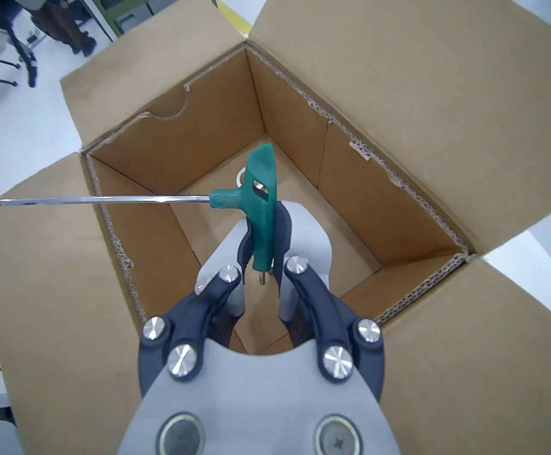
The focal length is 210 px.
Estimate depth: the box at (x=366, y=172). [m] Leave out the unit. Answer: 0.182
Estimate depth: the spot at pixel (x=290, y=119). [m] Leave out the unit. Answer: 0.252
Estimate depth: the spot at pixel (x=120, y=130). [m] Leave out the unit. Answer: 0.229
